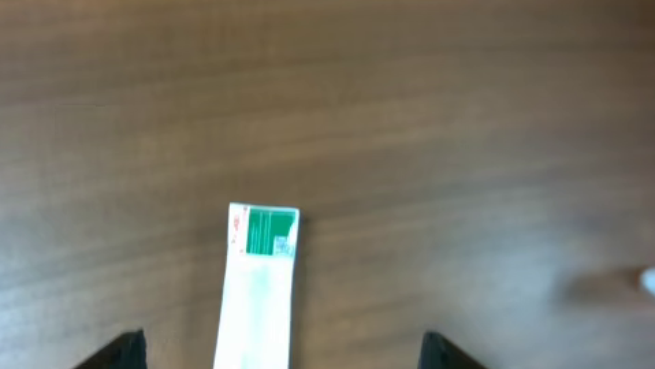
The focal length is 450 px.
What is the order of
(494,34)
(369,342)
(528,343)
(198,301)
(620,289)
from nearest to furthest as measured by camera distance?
(198,301)
(369,342)
(528,343)
(620,289)
(494,34)

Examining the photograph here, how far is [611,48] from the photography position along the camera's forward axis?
1.526 feet

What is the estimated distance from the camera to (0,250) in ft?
0.967

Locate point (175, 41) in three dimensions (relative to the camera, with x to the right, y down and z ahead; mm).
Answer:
(-128, -120, 364)

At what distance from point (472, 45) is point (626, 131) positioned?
16.7cm

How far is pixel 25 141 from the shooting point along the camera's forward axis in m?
0.317

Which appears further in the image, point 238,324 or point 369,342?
point 369,342

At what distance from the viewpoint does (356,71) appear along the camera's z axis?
0.395 metres

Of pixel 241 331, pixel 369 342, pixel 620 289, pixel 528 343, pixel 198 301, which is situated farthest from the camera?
pixel 620 289

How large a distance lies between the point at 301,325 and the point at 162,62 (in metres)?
0.239

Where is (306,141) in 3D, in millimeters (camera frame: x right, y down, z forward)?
(-18, -35, 368)

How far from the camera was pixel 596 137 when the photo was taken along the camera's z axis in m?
0.434

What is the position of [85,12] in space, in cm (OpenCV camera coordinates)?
(-20.1, -14.3, 35.2)

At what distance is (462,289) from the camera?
366 mm

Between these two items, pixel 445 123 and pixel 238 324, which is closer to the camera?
pixel 238 324

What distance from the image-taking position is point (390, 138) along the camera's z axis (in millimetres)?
386

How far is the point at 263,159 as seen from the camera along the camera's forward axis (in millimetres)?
356

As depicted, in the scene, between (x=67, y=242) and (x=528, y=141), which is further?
(x=528, y=141)

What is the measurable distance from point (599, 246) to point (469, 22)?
0.762 ft

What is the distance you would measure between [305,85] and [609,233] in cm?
29.5

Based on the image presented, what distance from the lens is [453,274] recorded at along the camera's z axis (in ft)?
1.206

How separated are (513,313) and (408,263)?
0.096m

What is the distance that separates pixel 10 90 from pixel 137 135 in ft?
0.343
